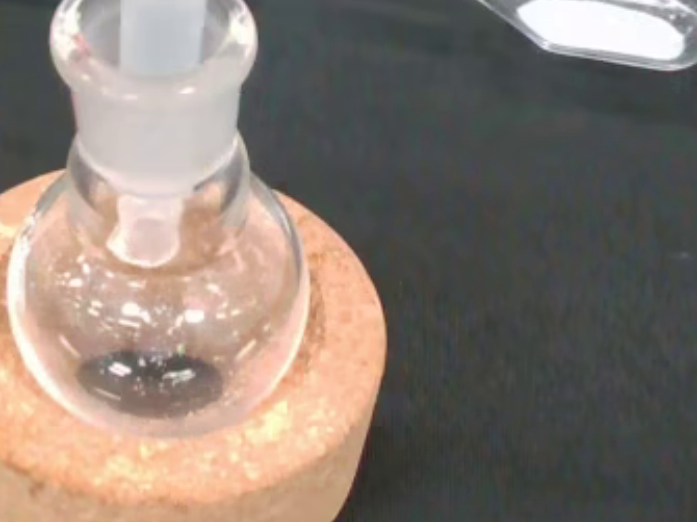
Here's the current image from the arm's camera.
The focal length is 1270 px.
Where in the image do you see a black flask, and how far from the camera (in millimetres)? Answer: No black flask in view, so I can't say.
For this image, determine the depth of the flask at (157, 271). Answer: 188 mm.
